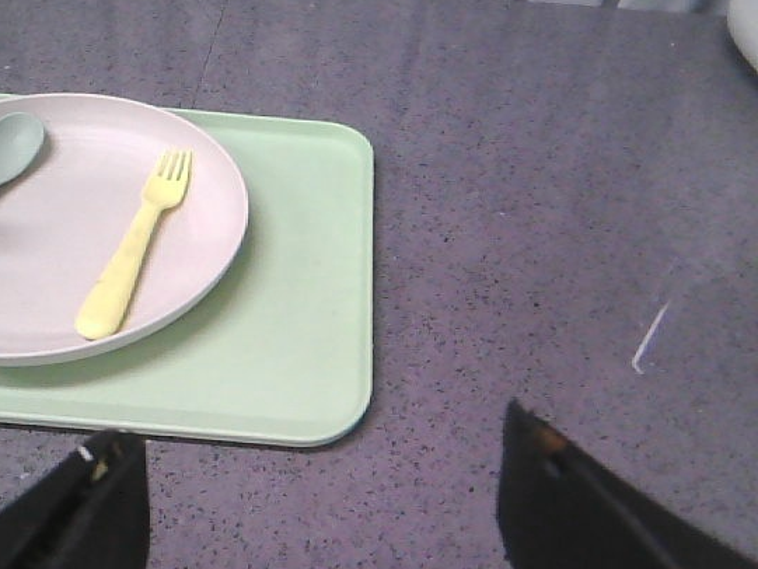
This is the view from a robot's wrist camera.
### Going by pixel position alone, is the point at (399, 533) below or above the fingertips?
Below

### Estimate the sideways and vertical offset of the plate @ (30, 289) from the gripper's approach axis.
Left 15.9 cm; down 6.8 cm

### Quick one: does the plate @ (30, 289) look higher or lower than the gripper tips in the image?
Higher

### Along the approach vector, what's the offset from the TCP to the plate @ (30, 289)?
26.4 cm

